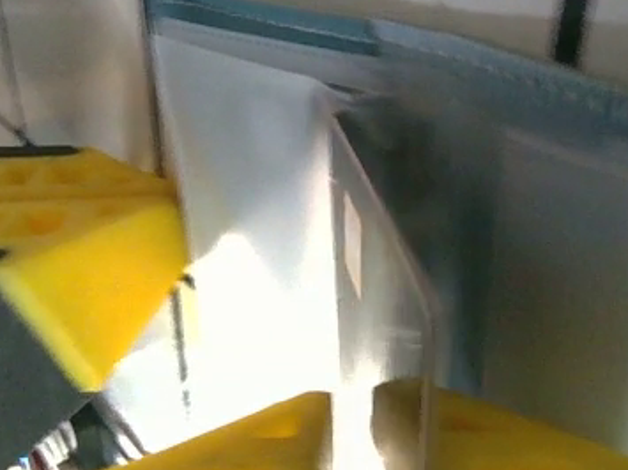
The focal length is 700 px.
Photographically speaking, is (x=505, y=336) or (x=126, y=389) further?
(x=126, y=389)

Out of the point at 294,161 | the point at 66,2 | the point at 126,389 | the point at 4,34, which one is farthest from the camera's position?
the point at 126,389

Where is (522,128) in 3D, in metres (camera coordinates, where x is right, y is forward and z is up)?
(0.025, 0.080, 0.013)

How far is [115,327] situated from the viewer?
148 mm

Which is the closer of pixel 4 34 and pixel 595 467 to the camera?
pixel 595 467

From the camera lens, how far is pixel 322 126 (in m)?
0.109

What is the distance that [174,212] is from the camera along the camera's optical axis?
154mm

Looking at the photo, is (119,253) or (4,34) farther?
(4,34)

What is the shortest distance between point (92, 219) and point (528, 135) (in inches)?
3.78

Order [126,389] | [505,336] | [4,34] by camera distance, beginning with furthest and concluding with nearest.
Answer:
[126,389] > [4,34] > [505,336]

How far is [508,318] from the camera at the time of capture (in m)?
0.095

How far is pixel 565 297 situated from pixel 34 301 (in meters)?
0.097

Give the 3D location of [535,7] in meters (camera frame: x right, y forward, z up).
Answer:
(0.025, 0.077, 0.026)

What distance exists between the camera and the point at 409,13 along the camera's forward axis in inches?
3.60

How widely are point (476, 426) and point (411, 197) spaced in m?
0.034

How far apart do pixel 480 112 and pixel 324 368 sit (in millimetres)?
68

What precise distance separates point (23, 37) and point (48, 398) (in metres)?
0.119

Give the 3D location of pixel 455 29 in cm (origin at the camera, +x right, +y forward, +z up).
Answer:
(1.8, 8.6, 2.6)

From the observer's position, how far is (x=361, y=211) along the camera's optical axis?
0.320ft

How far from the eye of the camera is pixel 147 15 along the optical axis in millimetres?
145

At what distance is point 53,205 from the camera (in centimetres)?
15.1

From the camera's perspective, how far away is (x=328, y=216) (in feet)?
0.386
